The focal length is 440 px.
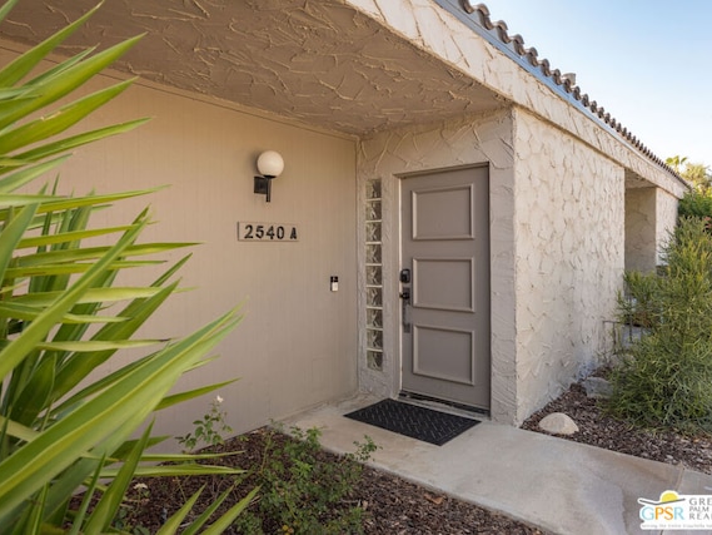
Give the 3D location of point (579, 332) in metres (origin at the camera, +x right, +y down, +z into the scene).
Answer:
(2.41, 0.70, 4.81)

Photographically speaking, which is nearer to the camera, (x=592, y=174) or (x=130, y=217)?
(x=130, y=217)

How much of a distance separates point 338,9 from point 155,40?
1.09m

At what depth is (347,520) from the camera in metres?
2.20

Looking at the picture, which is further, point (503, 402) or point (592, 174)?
point (592, 174)

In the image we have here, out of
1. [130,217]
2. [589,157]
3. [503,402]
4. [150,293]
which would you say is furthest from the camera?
[589,157]

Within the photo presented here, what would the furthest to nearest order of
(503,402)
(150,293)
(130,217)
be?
(503,402)
(130,217)
(150,293)

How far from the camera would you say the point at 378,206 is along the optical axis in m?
4.61

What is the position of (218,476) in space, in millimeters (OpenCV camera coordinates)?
(-855, 1297, 2754)

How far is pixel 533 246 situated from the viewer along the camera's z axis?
395cm

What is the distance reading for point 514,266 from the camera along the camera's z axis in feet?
12.1

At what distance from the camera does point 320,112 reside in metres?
3.79

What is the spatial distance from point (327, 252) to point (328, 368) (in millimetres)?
1129

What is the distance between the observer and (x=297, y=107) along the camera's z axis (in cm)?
365

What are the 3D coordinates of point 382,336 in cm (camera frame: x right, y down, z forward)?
(27, 70, 455)

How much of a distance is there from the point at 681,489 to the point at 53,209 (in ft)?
11.3

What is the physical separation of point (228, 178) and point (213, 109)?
20.7 inches

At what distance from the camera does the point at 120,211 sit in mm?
2889

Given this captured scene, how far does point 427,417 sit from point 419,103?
2.66m

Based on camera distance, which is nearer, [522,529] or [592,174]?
[522,529]

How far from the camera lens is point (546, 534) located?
7.45 feet

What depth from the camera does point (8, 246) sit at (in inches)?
27.0

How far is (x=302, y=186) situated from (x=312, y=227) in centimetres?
39
